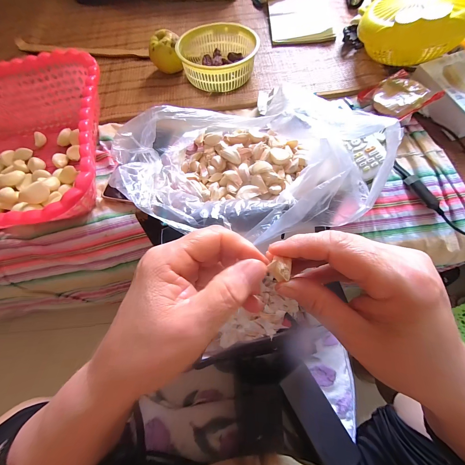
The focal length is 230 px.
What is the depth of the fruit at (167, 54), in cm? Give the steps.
Edge pixels: (165, 29), (165, 73)
Physical size ≈ 8.8 cm
Size in pixels = 73 − 29 = 44 px
Distance from the camera = focal length × physical size / size in pixels = 230 × 8.8 / 44 = 46.0 cm
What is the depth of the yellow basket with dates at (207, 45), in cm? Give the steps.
Edge pixels: (175, 47), (259, 47)
Physical size ≈ 16.9 cm
Size in pixels = 259 − 175 = 84 px
Distance from the camera = focal length × physical size / size in pixels = 230 × 16.9 / 84 = 46.3 cm
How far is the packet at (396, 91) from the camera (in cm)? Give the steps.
Edge pixels: (357, 101), (444, 93)
Physical size ≈ 14.6 cm
Size in pixels = √((444 − 357)² + (101 − 93)²) = 87 px
Distance from the camera = focal length × physical size / size in pixels = 230 × 14.6 / 87 = 38.6 cm
